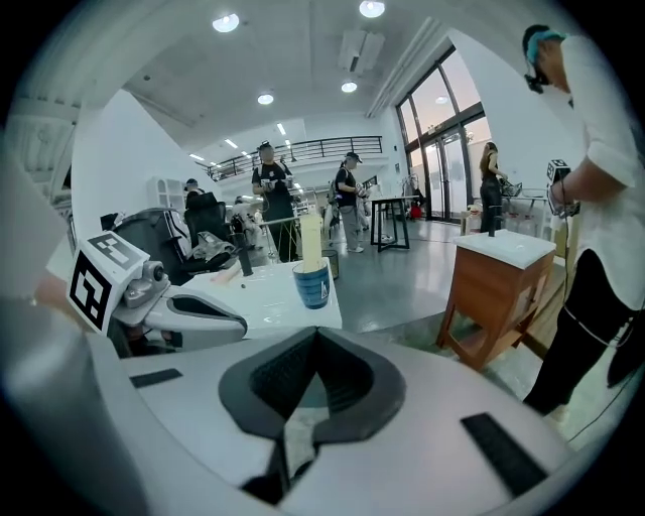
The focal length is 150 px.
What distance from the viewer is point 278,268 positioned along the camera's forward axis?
633 mm

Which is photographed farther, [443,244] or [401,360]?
[443,244]

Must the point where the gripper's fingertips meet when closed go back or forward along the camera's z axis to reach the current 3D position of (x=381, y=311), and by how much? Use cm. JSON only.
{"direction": "forward", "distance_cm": 85.9}

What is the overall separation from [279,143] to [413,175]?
529.8cm

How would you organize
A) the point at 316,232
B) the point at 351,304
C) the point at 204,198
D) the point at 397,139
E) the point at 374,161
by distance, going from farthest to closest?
the point at 374,161, the point at 397,139, the point at 204,198, the point at 351,304, the point at 316,232

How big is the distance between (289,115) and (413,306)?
7066 millimetres

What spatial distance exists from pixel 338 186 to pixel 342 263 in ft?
3.487

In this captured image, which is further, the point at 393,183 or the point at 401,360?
the point at 393,183

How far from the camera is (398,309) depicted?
0.947m

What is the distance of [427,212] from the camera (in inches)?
159.58

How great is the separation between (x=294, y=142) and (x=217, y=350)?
23.410ft

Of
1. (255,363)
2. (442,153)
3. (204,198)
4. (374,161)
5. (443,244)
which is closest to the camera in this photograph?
(255,363)

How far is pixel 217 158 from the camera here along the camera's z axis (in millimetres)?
5387

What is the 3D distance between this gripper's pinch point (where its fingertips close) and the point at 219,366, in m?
0.067

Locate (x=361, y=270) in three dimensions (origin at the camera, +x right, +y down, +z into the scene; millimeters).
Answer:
(435, 179, 1616)

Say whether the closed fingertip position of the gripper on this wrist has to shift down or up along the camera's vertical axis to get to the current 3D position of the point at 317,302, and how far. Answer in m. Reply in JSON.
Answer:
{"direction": "down", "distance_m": 0.052}

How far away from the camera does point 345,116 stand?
4881mm

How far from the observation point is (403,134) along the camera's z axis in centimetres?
416.9

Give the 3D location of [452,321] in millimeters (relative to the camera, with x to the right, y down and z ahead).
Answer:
(857, 446, 769)

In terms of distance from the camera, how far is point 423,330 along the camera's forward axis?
84.2 cm

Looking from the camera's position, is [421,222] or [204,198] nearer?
[204,198]

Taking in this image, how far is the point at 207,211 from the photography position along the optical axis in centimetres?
148.5

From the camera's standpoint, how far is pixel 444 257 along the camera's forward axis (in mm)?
1573

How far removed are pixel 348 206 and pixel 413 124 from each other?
4.628 metres

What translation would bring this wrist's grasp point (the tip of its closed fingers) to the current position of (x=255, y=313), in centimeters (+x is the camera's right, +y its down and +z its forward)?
(-15.2, 9.2, 23.1)

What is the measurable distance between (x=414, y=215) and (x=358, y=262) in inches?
145.93

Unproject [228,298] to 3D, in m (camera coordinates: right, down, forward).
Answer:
(-0.293, 0.141, 0.428)
